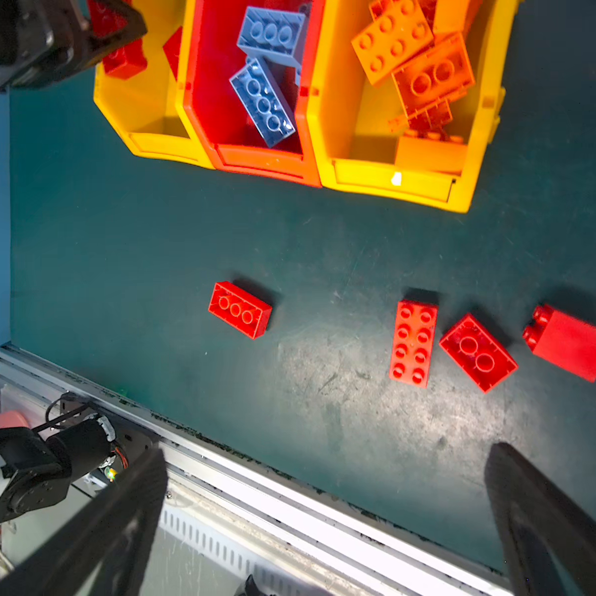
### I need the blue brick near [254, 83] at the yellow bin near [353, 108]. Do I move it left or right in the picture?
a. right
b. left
a

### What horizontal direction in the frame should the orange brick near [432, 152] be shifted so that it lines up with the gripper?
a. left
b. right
a

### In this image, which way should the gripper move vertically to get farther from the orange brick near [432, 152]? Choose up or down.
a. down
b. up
a

